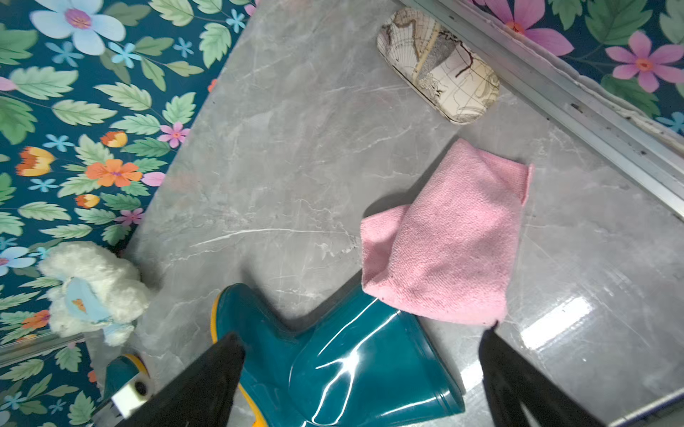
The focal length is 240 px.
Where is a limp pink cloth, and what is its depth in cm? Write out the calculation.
Pixel: (440, 245)
Edges: (424, 316), (457, 141)
Size in pixels = √((457 − 424)² + (316 − 141)²) = 178 px
Actual size ≈ 18.3 cm
Distance = focal length × actual size / size in pixels = 240 × 18.3 / 178 = 24.7 cm
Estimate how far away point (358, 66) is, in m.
0.34
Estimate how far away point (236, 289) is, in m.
0.35
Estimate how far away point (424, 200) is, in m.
0.27
